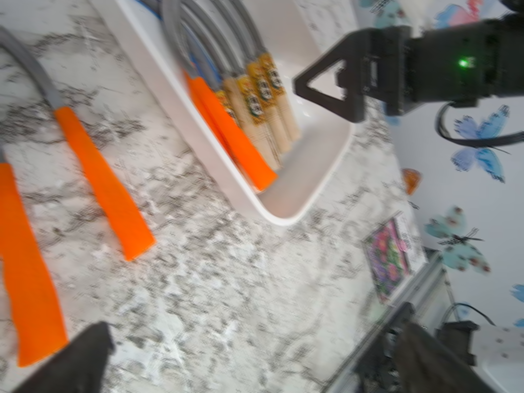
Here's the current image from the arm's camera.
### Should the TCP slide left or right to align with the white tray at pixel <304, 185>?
right

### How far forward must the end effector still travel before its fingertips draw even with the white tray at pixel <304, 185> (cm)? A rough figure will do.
27

